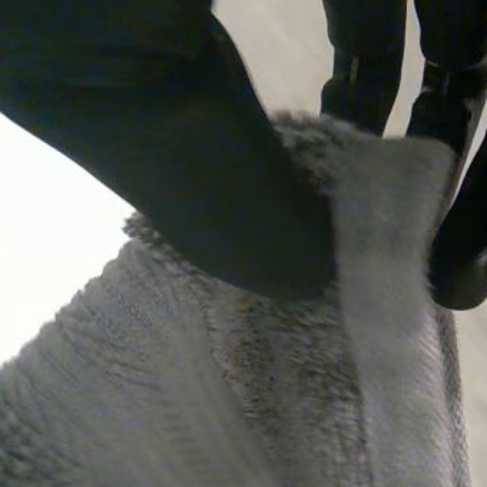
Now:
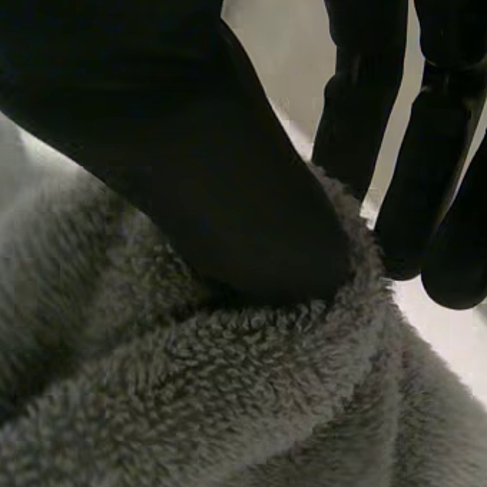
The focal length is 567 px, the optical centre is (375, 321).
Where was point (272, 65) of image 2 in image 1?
out of view
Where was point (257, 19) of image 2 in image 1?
out of view
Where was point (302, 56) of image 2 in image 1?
out of view
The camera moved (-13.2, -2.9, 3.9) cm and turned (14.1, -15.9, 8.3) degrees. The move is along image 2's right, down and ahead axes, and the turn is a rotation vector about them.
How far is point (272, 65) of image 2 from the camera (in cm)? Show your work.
Same point in image 1: out of view, so can't triangulate
Estimated depth: about 84.3 cm
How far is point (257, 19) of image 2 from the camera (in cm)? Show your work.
Same point in image 1: out of view, so can't triangulate
Estimated depth: about 85.7 cm
